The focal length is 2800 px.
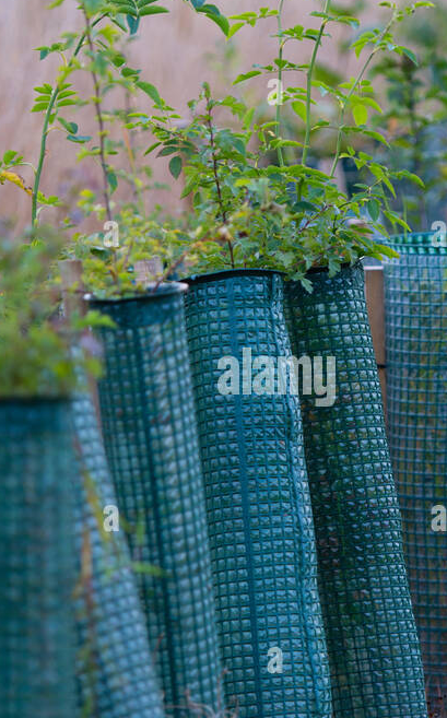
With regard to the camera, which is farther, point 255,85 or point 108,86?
point 255,85

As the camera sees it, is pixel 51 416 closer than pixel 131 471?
Yes

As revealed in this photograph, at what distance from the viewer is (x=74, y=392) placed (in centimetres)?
399

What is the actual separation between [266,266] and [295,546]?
1.81 ft

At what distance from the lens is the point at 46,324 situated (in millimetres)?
4110

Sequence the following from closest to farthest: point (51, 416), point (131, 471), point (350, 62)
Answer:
point (51, 416), point (131, 471), point (350, 62)

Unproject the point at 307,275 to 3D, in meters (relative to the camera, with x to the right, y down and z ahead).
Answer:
(0.16, -0.16, 5.41)

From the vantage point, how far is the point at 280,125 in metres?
6.31

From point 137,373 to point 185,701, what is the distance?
568mm

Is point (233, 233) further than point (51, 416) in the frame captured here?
Yes

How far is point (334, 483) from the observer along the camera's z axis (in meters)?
5.56

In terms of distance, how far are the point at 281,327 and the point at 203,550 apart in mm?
599

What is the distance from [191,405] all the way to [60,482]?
98cm

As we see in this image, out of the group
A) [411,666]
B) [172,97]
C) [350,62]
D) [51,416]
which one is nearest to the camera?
[51,416]

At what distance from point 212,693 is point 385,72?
3.23m

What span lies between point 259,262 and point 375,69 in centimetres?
179

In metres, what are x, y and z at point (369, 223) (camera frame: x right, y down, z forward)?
(0.28, -0.26, 5.43)

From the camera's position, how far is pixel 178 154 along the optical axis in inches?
229

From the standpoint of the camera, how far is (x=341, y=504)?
5.54 m

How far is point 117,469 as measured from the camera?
460cm

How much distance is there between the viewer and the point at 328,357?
5.48 m

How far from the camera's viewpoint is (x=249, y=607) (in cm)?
506

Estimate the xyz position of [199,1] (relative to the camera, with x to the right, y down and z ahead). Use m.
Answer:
(-0.04, -0.65, 5.14)
